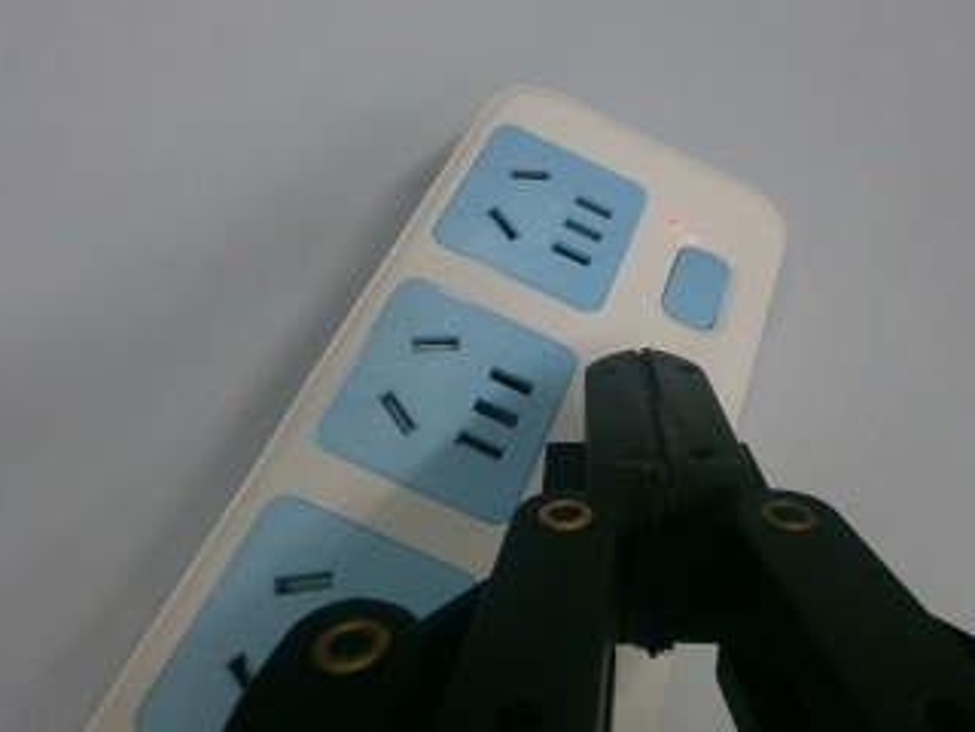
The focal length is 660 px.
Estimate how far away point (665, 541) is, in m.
0.08
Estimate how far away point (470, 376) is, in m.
0.11
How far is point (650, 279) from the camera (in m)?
0.13
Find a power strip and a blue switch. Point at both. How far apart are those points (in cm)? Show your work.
Power strip: pixel (586, 251), depth ≈ 12.8 cm
Blue switch: pixel (702, 272), depth ≈ 13.3 cm
Difference across the image ≈ 2.4 cm
Depth difference = 13.3 − 12.8 = 0.5 cm
Straight-line distance = √(difference across the image² + depth difference²) = √(2.4² + 0.5²) = 2.5 cm
